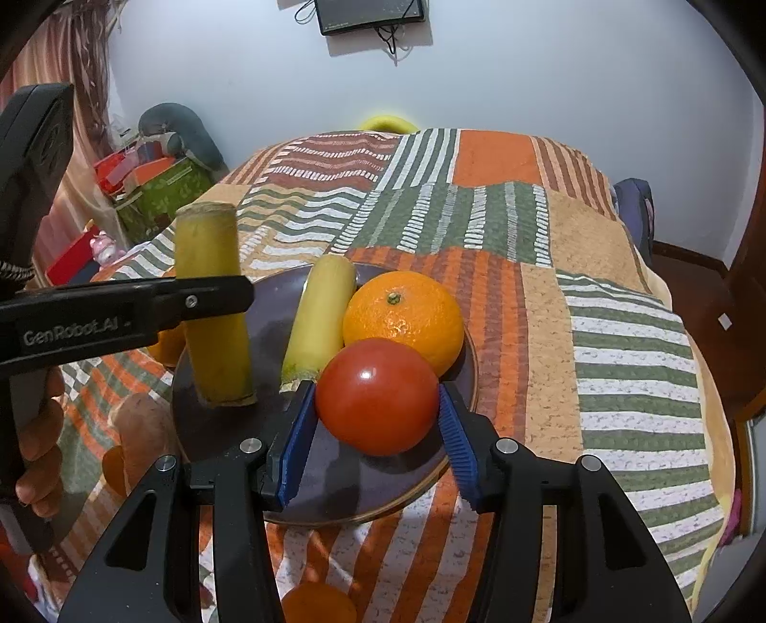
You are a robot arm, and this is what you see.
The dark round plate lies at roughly 4.9 in from the camera.
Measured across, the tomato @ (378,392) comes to 1.8 in.
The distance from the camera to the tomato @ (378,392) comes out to 3.9 in.
